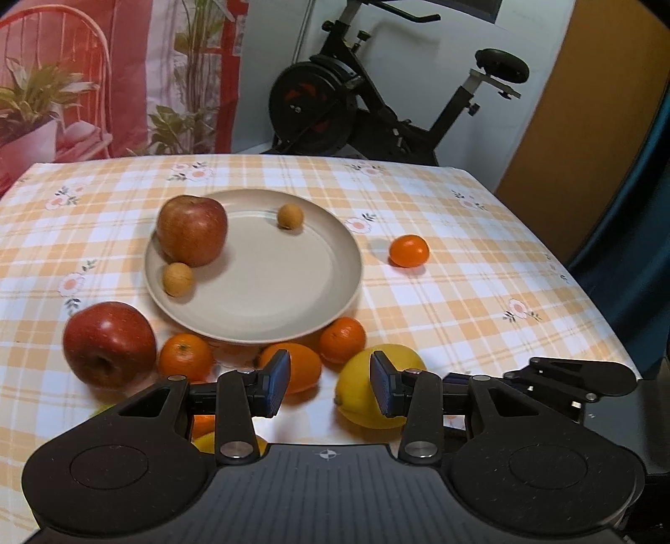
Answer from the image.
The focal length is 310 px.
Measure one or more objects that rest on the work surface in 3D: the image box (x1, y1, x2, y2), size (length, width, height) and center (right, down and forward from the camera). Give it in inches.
- yellow round fruit: [162, 262, 194, 298]; [0.9, 0.9, 1.2]; [-5.0, 0.4, 9.1] in

